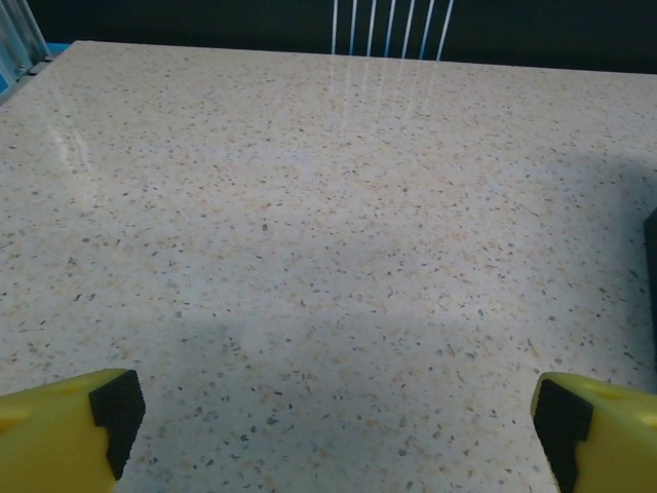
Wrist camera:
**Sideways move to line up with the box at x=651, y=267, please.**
It's 7.1 inches to the right.

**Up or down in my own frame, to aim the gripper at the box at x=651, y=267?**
You'd move down.

